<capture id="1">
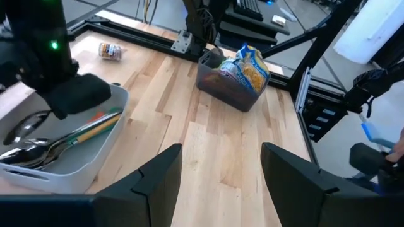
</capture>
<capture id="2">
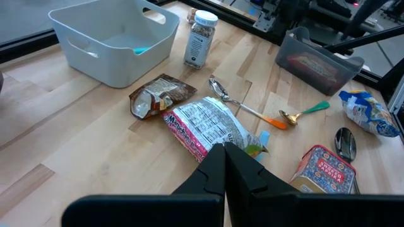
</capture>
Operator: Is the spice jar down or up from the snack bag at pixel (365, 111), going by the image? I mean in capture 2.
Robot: Up
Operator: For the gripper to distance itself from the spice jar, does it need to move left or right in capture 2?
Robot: Right
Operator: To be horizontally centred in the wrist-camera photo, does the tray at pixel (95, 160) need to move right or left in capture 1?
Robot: Right
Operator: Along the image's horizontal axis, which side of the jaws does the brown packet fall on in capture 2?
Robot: Left
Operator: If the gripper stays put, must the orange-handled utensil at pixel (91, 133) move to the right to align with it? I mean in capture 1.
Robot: Yes
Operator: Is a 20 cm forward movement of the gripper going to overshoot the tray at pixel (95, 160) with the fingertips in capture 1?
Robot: Yes
